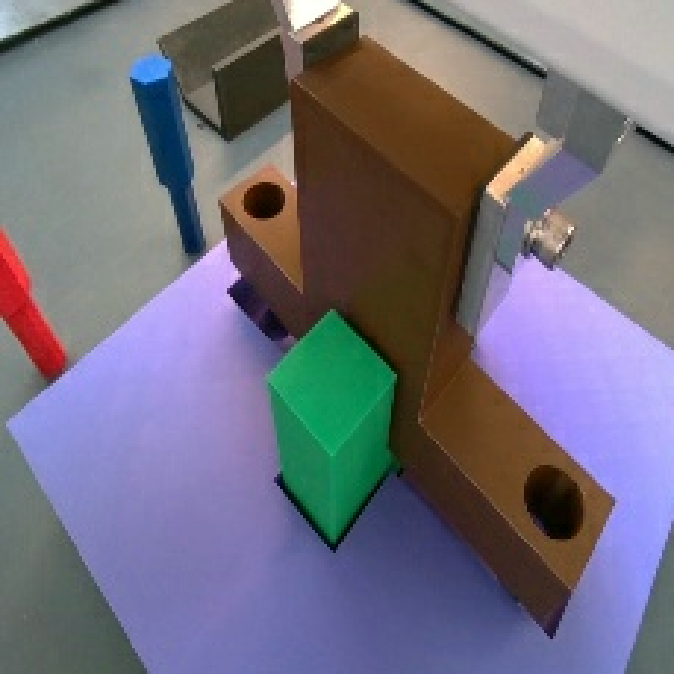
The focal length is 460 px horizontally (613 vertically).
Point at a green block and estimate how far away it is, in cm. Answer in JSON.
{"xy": [334, 395], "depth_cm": 14.4}
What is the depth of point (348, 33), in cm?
14.4
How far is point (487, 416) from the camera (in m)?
0.168
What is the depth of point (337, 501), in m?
0.156
